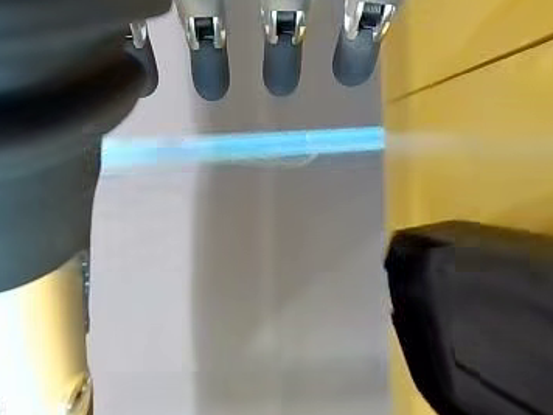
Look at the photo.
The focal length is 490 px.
the spot at (x=552, y=353)/the spot at (x=39, y=372) closer to camera ... The spot at (x=39, y=372)
straight-line distance the spot at (x=28, y=38) to the spot at (x=107, y=3) ... 1.1 cm
viewer distance to the spot at (x=126, y=70) ... 7.6 cm
measured depth of the spot at (x=107, y=3) ... 6.2 cm
the spot at (x=61, y=94) depth from viewpoint ... 6.8 cm
